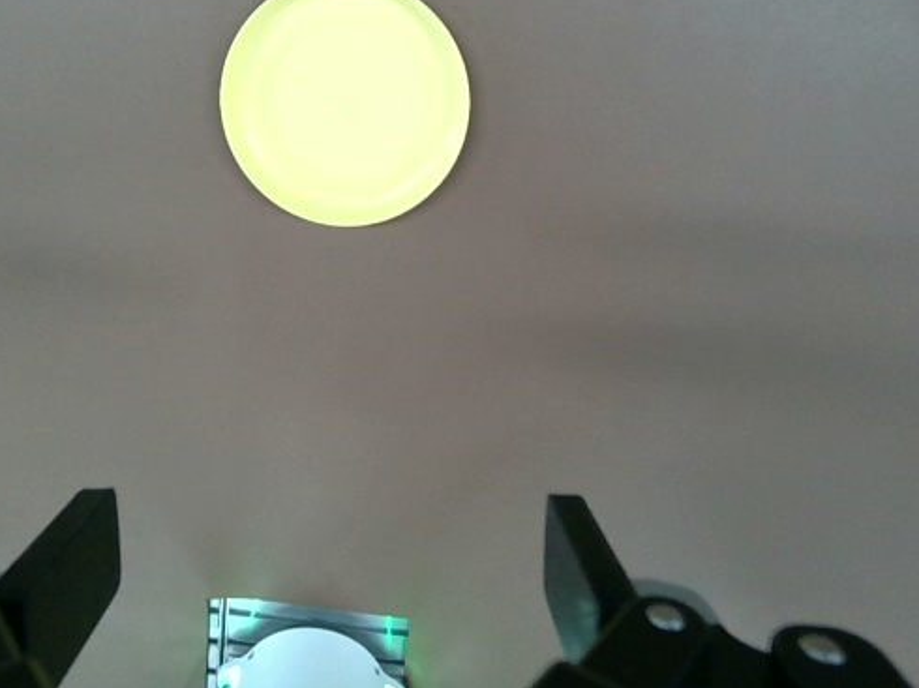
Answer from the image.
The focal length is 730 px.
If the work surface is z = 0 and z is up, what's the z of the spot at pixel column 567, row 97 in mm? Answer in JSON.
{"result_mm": 0}

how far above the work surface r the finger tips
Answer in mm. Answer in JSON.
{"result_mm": 420}

